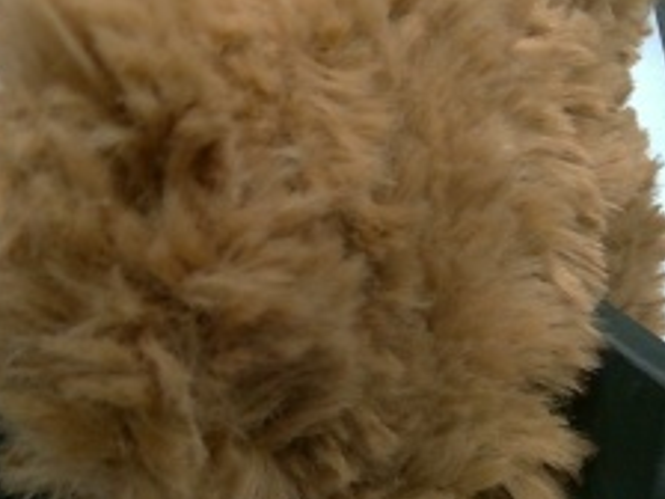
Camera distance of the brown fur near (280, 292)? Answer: approximately 6.0cm
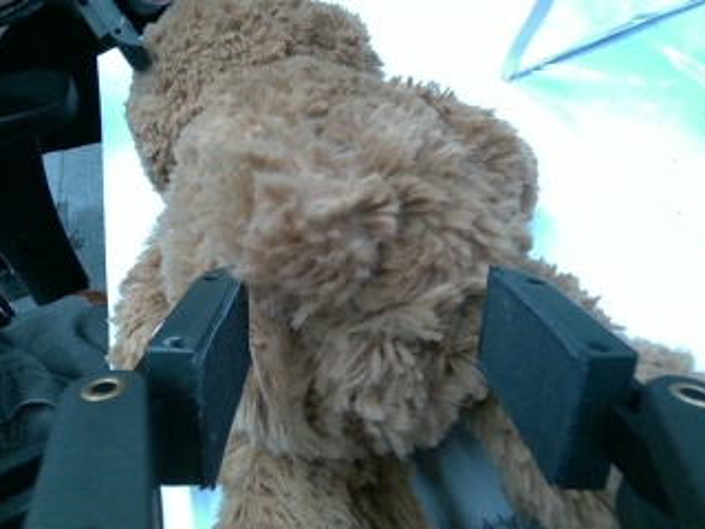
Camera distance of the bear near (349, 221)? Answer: approximately 9.5cm
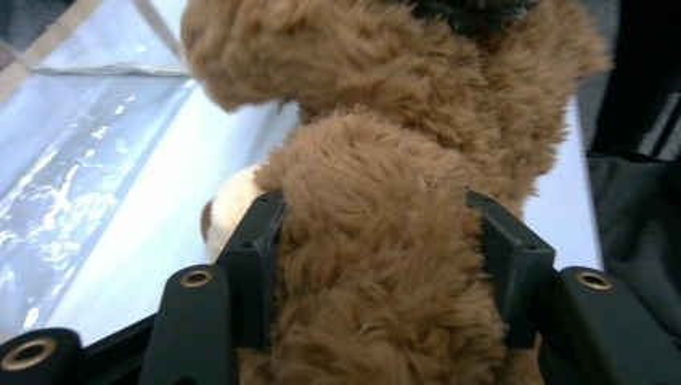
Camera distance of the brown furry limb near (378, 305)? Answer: approximately 7.7cm
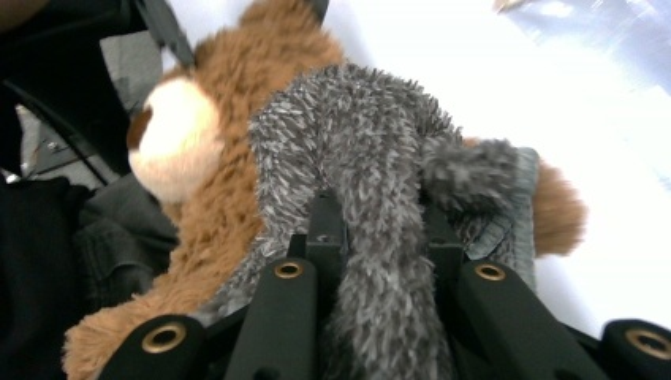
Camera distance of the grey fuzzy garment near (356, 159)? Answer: approximately 9.2cm
